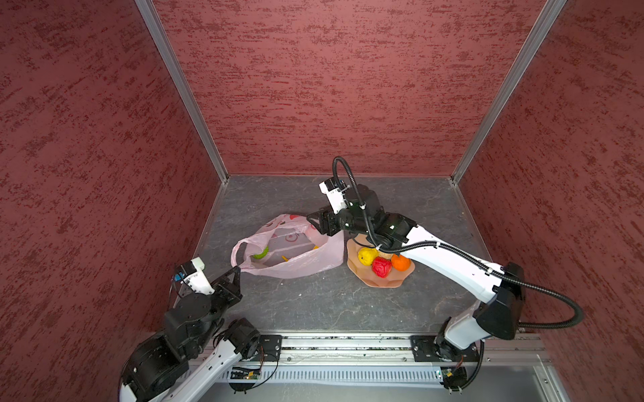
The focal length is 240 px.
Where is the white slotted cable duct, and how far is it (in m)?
(329, 376), 0.715 m
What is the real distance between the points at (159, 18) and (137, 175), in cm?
49.6
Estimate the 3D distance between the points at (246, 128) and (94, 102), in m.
0.524
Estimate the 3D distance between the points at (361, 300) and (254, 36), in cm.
95.4
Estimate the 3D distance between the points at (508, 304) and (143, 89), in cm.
105.3
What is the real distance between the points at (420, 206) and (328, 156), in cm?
49.3
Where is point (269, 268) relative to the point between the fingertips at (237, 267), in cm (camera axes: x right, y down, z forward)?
6.7, 2.3, 7.5
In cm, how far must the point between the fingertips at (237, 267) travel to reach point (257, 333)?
19.9
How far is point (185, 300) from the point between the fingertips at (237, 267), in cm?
20.0
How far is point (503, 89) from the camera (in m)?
0.904
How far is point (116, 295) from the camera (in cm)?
64.0
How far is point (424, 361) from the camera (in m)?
0.733
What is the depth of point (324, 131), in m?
1.056
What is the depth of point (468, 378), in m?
0.714
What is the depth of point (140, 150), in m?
0.718
